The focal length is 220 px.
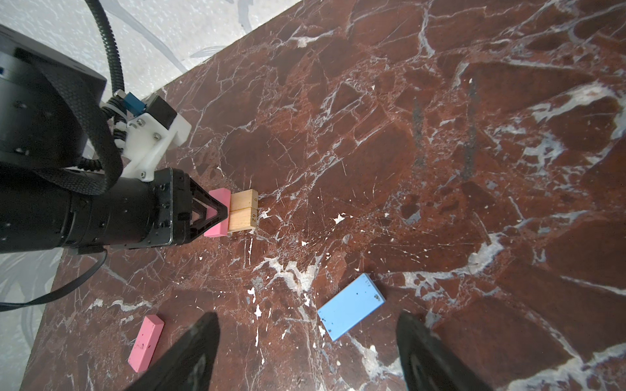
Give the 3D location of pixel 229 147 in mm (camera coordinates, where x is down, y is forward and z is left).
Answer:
(-79, 376, 129)

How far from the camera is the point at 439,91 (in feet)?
0.804

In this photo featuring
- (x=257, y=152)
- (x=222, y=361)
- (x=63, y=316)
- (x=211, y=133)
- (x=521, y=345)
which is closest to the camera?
(x=521, y=345)

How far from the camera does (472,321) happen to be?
179 millimetres

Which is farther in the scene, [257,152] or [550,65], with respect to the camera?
[257,152]

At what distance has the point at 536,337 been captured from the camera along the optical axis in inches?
6.37

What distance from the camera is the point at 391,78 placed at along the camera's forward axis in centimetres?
27.7

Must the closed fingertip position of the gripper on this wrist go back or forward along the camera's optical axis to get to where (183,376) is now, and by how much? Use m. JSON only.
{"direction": "back", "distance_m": 0.026}

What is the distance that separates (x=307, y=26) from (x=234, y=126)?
20.4cm

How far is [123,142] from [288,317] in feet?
0.761

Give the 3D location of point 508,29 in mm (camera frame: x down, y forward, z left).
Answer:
(-165, 232, -215)

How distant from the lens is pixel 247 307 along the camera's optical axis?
0.273 metres

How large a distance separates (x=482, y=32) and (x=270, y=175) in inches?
11.57

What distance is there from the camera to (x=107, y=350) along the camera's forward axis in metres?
0.366

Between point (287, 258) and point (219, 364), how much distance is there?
0.145 meters

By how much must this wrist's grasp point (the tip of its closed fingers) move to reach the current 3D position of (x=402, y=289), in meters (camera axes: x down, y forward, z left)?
(0.030, 0.113, -0.092)

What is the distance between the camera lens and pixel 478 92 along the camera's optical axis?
0.746ft

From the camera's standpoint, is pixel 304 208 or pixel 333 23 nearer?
pixel 304 208

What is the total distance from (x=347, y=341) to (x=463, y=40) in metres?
0.330

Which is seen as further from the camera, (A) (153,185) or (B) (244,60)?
(B) (244,60)

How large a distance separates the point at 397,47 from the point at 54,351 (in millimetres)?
784

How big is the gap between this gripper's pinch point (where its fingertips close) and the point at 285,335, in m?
0.175

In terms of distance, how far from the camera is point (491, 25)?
24.1cm

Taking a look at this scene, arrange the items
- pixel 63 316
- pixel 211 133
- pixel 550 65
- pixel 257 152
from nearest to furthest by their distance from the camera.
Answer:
pixel 550 65 → pixel 257 152 → pixel 211 133 → pixel 63 316

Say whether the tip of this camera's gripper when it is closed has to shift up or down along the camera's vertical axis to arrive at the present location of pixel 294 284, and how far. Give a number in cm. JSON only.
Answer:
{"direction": "down", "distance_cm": 4.4}

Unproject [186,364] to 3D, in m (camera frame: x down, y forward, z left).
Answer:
(0.049, 0.070, 0.038)

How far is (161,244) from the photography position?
0.198 metres
